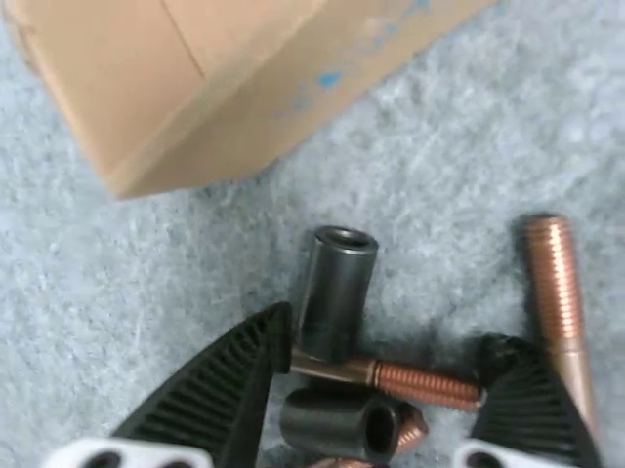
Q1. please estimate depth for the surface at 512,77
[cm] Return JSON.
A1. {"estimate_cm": 7.7}

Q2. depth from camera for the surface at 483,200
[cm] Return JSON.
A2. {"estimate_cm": 8.4}

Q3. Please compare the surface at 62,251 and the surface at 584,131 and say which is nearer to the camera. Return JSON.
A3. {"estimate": "surface at 584,131"}

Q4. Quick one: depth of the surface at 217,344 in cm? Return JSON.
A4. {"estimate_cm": 10.1}

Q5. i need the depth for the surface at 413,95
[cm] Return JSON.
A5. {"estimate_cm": 8.5}

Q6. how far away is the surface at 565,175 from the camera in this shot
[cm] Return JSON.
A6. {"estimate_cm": 7.7}

